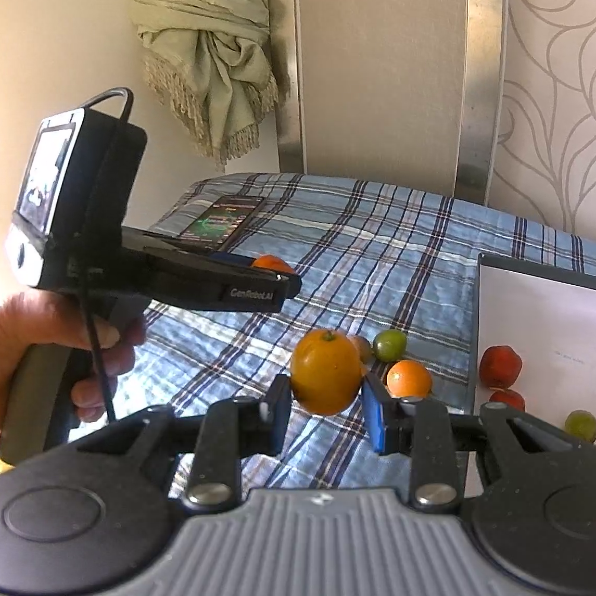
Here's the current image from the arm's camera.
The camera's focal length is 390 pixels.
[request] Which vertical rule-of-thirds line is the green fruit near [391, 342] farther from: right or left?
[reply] left
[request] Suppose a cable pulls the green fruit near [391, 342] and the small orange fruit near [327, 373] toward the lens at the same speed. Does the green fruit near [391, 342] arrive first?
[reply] no
